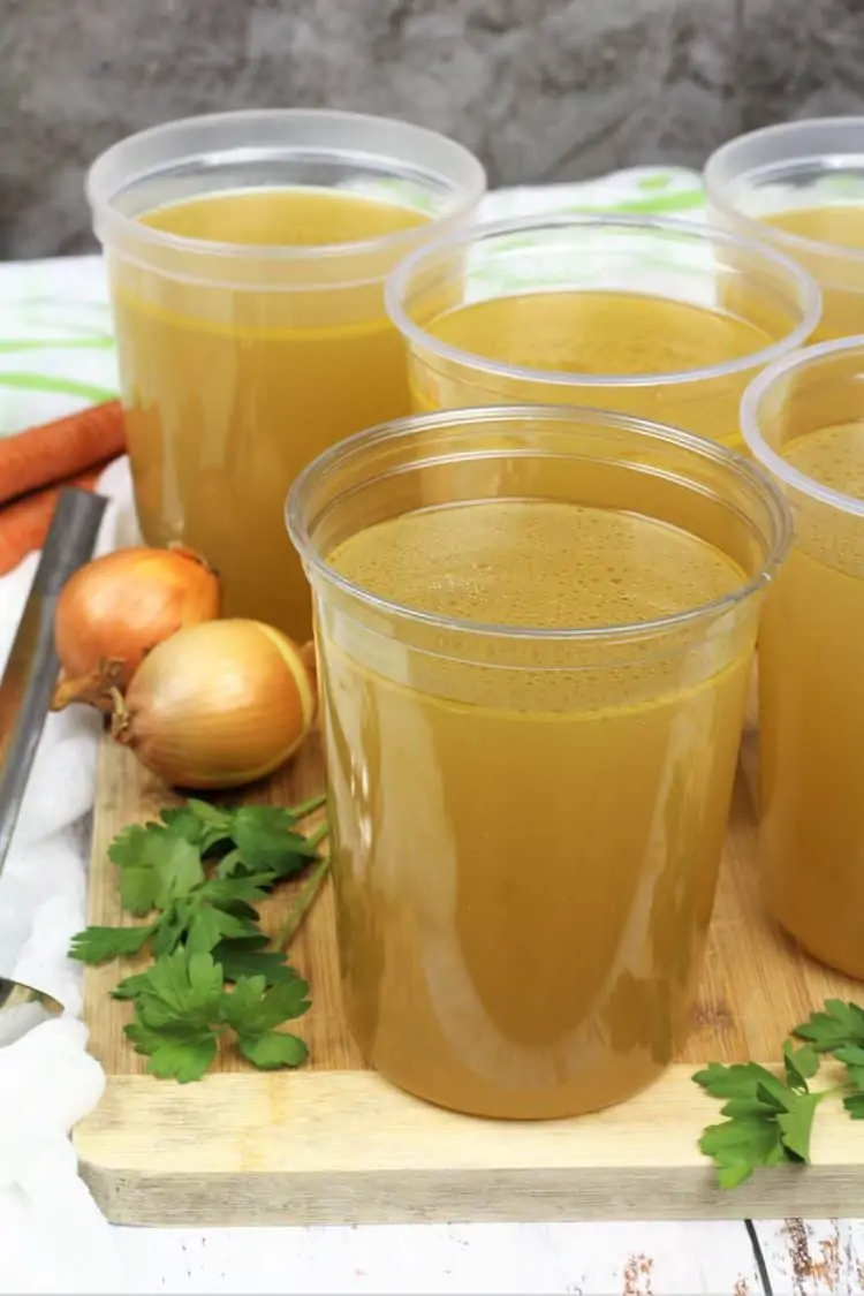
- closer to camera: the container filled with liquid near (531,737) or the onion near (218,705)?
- the container filled with liquid
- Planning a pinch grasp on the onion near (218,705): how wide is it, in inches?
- 1.7in
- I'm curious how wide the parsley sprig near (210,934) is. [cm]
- 5.3cm
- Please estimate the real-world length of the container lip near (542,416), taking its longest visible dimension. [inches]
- 4.5in
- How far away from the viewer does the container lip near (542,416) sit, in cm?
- 65.1cm
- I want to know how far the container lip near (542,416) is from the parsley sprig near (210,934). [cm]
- 15.0cm
